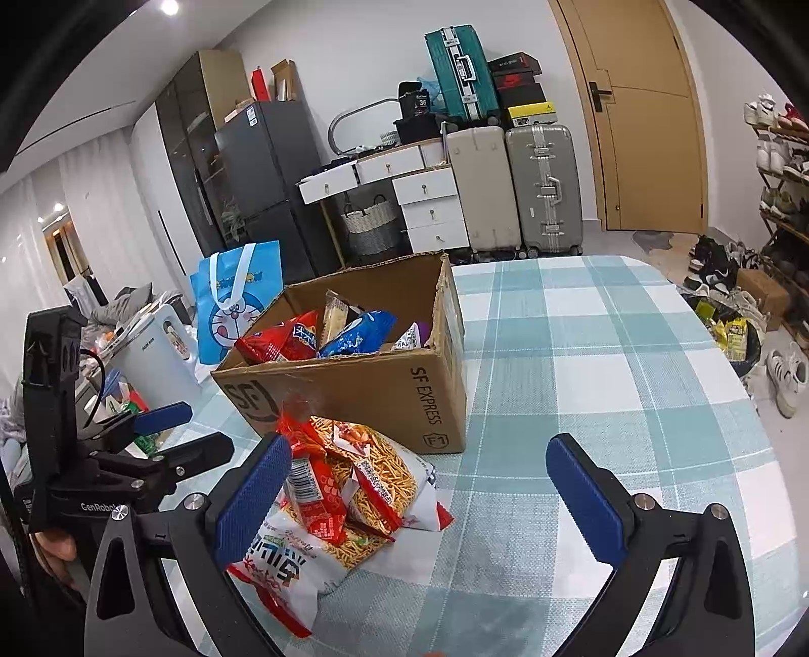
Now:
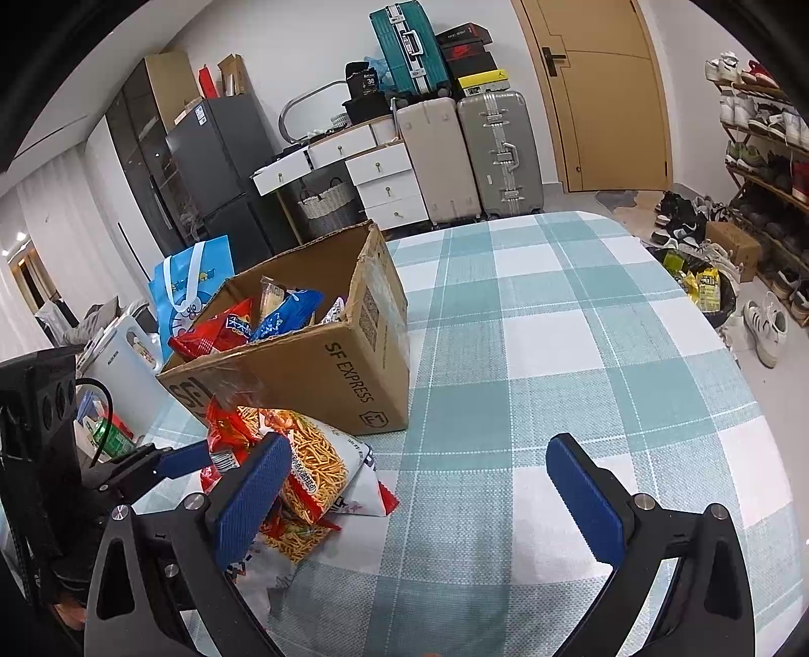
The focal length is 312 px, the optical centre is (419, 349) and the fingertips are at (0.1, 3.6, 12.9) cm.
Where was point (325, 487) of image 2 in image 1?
[399, 501]
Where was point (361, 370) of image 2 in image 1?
[438, 395]
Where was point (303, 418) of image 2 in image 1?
[377, 434]
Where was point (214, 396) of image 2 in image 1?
[281, 403]
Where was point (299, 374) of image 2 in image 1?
[375, 392]
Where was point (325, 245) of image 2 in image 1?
[395, 269]
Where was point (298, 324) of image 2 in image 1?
[376, 344]
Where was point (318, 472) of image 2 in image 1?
[393, 486]
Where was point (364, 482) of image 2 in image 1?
[425, 498]
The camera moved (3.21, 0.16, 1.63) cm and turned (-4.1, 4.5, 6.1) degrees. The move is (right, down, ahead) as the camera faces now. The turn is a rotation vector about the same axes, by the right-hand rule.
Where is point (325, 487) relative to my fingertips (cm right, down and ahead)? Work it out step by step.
Same point in image 1: (399, 501)
Lens distortion: too large to triangulate
Depth by eye ≈ 13.7 cm
Right of the camera ≈ -4.6 cm
Down from the camera ≈ 6.8 cm
Offset = (right, down, depth) - fingertips = (-4.6, 6.8, 13.7) - (0.1, 3.6, 12.9) = (-4.7, 3.2, 0.8) cm
If I closed now, would that point be between the fingertips? no
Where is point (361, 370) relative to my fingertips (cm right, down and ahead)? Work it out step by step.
Same point in image 1: (438, 395)
Lens distortion: small
Without the rotation = (438, 395) rotated by (4.1, -4.5, -6.1) degrees = (417, 371)
Shift in x = 417 - 361 = 56 px
Pixels from centre = 417 - 419 = -2 px
Depth = (focal length × move right - pixels from centre × move ahead) / shift = (312 × 3.21 - (-2) × 1.63) / 56 = (1001.52 - (-3.26)) / 56 = 1004.78 / 56 = 17.9 cm
Right of the camera = (x - centre x) × depth / focal length = (361 - 419) × 17.9 / 312 = -3.3 cm
Down from the camera = (y - centre y) × depth / focal length = (370 - 349) × 17.9 / 312 = 1.2 cm
Offset = (right, down, depth) - fingertips = (-3.3, 1.2, 17.9) - (0.1, 3.6, 12.9) = (-3.4, -2.4, 5.0) cm
If I closed now, would that point be between the fingertips? no
